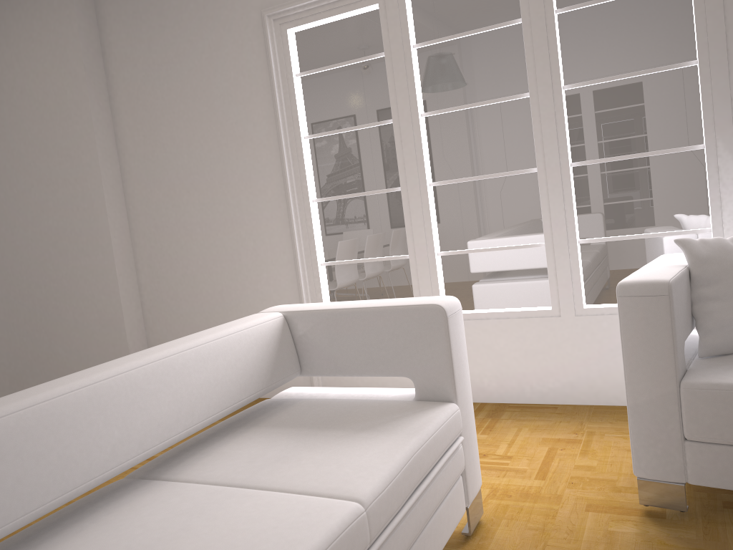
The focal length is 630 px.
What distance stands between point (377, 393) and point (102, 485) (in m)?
1.69

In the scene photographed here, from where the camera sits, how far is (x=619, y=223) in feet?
10.9

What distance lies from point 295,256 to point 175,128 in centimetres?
129

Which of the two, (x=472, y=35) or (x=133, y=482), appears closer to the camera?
(x=133, y=482)

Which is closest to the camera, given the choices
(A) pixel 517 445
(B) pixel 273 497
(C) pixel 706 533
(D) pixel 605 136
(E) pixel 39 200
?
(B) pixel 273 497

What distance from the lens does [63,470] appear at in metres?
1.50

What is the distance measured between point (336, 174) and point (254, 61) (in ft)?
3.01

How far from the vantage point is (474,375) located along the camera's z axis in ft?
12.2

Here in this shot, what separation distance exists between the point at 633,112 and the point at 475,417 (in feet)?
5.89

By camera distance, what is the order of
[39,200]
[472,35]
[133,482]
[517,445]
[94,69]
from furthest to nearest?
[39,200] > [94,69] > [472,35] > [517,445] > [133,482]

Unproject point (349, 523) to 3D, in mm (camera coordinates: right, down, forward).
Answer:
(-38, 591, 1435)

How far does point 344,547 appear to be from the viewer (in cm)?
140

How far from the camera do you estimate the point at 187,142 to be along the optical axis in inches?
173

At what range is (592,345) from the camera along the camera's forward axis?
3.40 m

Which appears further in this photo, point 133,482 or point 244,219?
point 244,219

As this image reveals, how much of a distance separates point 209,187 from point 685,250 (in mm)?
3045

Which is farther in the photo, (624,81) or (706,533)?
(624,81)

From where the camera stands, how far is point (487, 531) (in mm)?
2278

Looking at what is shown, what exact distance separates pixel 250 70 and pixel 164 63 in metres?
0.72

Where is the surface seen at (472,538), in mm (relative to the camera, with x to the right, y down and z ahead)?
(376, 980, 2244)

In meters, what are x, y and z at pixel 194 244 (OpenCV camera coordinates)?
(-1.22, -0.12, 4.49)

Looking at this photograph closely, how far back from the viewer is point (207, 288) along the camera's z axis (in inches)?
177

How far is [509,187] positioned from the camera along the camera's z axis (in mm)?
3532
